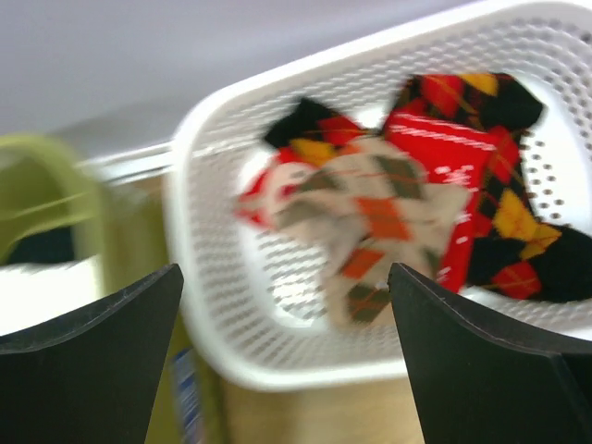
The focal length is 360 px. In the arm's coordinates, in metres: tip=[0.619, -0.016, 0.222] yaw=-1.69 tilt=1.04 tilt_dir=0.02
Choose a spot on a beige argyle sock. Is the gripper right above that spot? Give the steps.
Beige argyle sock: at (370, 199)
Where the gripper would land: (341, 276)
Error right in the picture ≈ 0.029 m
Error up in the picture ≈ 0.061 m
Picture right, in the arm's axes = (cos(yaw), sin(yaw)) = (cos(-1.69), sin(-1.69)) = (-0.119, -0.993)
Picture up, in the arm's axes = (-sin(yaw), cos(yaw)) = (0.993, -0.119)
Move = error right · picture right + error up · picture up = 0.029 · (-0.119, -0.993) + 0.061 · (0.993, -0.119) = (0.057, -0.036) m
Goal = tip + move = (0.619, -0.016) + (0.057, -0.036) = (0.676, -0.052) m
Length of the move = √(0.057² + (-0.036)²) = 0.067 m
Lined up (within 0.02 m)? 0.067 ≥ 0.02, so no
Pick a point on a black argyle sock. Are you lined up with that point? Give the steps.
Black argyle sock: at (518, 250)
Where the gripper would land: (341, 276)
Error right in the picture ≈ 0.145 m
Error up in the picture ≈ 0.017 m
Picture right, in the arm's axes = (cos(yaw), sin(yaw)) = (cos(-1.69), sin(-1.69)) = (-0.119, -0.993)
Picture up, in the arm's axes = (-sin(yaw), cos(yaw)) = (0.993, -0.119)
Move = error right · picture right + error up · picture up = 0.145 · (-0.119, -0.993) + 0.017 · (0.993, -0.119) = (0.000, -0.146) m
Goal = tip + move = (0.619, -0.016) + (0.000, -0.146) = (0.619, -0.162) m
Length of the move = √(0.000² + (-0.146)²) = 0.146 m
Lined up (within 0.02 m)? 0.146 ≥ 0.02, so no
